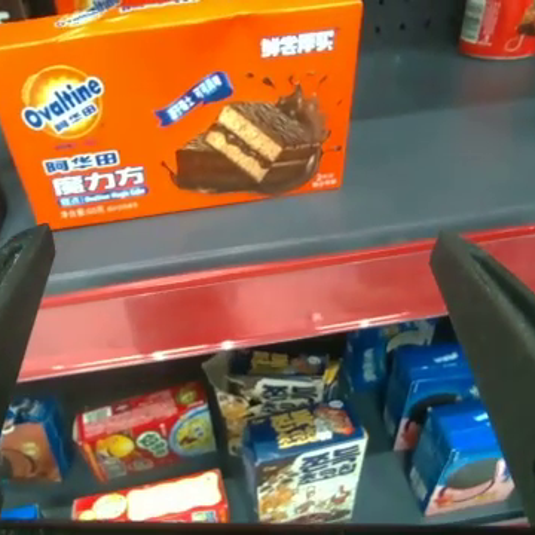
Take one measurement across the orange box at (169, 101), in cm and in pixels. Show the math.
Real span ≈ 17.3 cm
Edges: (2, 126), (354, 75)
Span in the image = sqrt((354 - 2)^2 + (126 - 75)^2) = 356 px
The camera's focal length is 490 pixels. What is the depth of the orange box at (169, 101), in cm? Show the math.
Depth = focal length * real span / span in the image = 490 * 17.3 / 356 = 23.8 cm
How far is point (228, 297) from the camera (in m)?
0.244
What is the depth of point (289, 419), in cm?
46.9
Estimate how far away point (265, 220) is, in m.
0.269
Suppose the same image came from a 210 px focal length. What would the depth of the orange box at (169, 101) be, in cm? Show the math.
Depth = focal length * real span / span in the image = 210 * 17.3 / 356 = 10.2 cm
